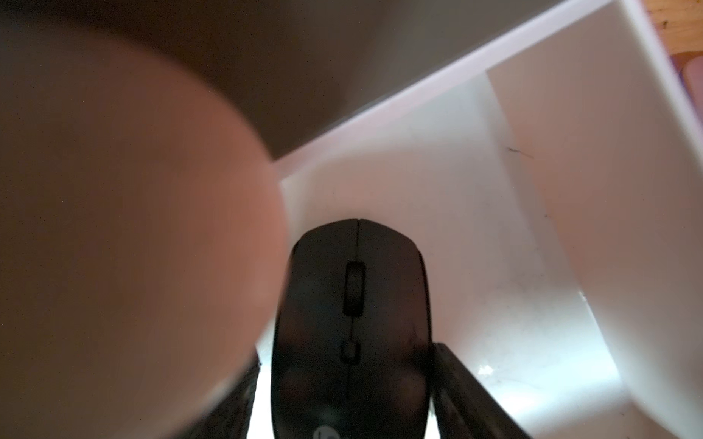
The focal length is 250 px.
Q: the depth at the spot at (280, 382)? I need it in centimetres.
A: 8.2 cm.
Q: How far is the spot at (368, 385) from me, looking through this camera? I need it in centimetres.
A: 8.1 cm.
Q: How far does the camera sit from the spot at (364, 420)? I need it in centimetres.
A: 7.9 cm.
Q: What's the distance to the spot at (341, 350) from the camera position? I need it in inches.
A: 3.3 in.
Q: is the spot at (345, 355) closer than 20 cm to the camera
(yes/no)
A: Yes.
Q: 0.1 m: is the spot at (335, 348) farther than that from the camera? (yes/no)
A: No.
